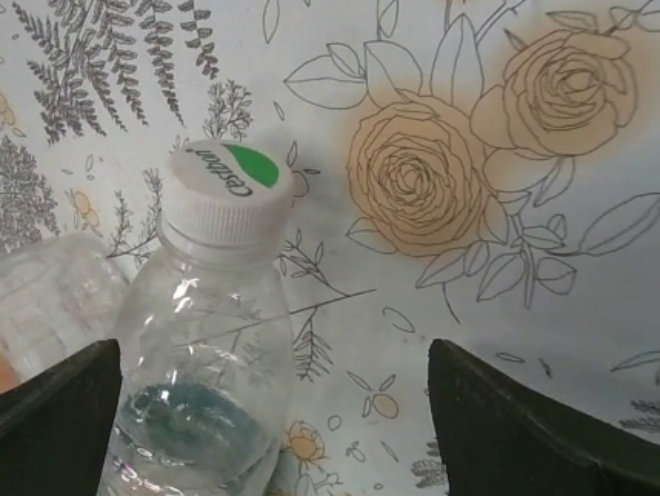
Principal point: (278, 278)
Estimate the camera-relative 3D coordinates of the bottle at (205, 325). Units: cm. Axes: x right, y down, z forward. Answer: [-2.1, 1.4, 17.2]
